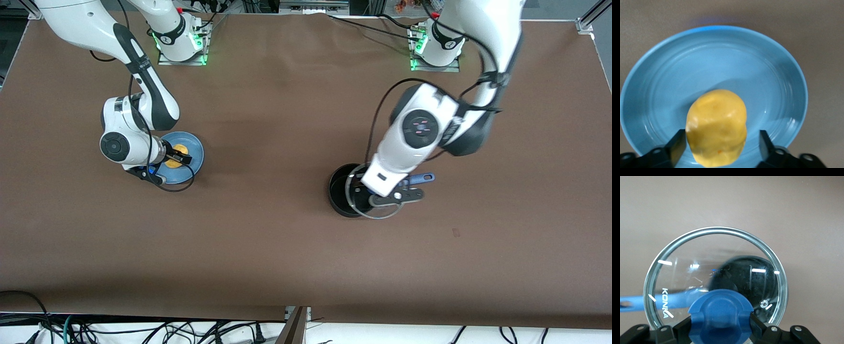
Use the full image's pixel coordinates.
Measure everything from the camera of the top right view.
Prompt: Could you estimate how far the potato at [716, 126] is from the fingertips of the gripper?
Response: 4.6 cm

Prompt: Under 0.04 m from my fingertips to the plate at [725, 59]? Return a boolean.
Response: false

